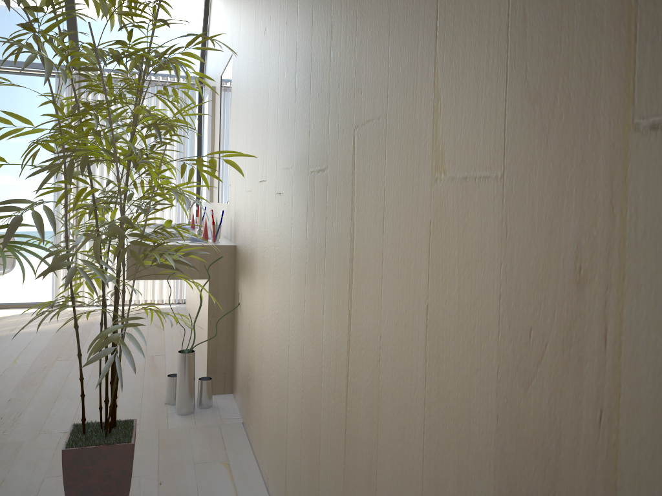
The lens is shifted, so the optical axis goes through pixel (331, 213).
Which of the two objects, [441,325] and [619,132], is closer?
[619,132]

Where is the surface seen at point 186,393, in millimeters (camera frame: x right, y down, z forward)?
(-670, 836, 2655)

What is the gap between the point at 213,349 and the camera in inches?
115

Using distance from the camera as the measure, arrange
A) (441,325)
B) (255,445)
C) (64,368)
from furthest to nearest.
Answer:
(64,368) > (255,445) > (441,325)

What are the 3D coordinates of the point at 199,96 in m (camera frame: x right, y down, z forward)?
(-1.24, -1.10, 5.39)

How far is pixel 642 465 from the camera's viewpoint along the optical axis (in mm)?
471

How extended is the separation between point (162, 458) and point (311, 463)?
102 cm

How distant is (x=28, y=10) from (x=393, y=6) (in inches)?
43.0

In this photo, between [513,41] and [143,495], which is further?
[143,495]

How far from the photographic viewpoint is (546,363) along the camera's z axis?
0.59 m

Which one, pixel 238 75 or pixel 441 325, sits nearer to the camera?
pixel 441 325

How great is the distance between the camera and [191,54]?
184cm

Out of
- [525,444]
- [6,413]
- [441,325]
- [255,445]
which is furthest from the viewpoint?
[6,413]

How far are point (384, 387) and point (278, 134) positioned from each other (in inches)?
44.6

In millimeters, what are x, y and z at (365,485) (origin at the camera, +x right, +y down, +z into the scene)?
(66, 515, 1084)

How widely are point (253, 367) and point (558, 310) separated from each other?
6.33ft

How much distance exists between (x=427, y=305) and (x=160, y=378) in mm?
2692

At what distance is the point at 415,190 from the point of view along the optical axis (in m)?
0.90

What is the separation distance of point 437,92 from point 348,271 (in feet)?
1.62

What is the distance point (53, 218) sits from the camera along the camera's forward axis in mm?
1472

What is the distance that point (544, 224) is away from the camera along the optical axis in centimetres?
60

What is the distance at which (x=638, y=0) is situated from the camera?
0.49 metres

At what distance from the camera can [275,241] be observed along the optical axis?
196 cm
